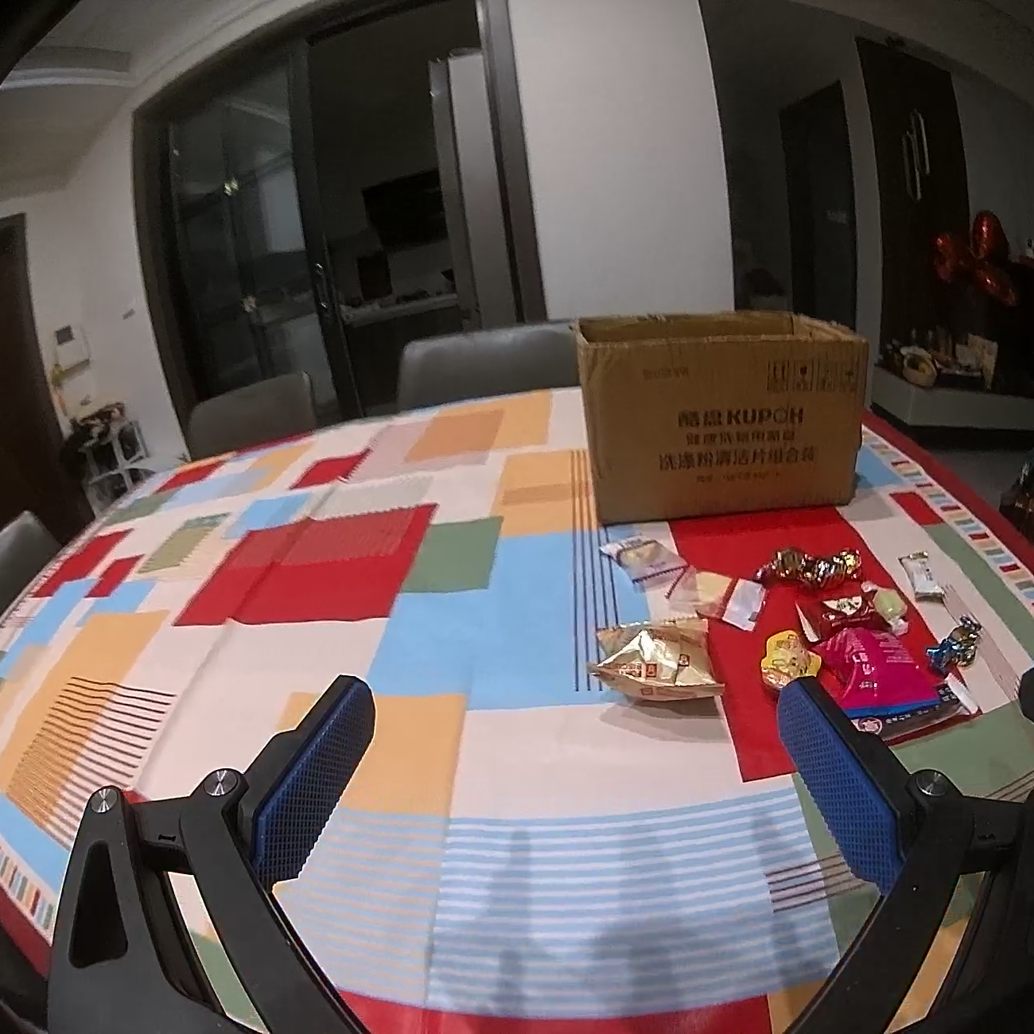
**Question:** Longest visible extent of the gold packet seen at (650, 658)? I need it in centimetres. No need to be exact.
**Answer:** 6 cm

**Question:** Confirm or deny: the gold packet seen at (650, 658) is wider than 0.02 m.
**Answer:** yes

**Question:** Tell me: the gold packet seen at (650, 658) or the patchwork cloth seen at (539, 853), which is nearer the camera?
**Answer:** the patchwork cloth

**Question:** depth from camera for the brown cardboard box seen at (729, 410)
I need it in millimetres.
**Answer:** 348 mm

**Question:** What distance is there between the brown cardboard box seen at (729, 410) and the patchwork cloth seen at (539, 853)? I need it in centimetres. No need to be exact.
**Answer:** 32 cm

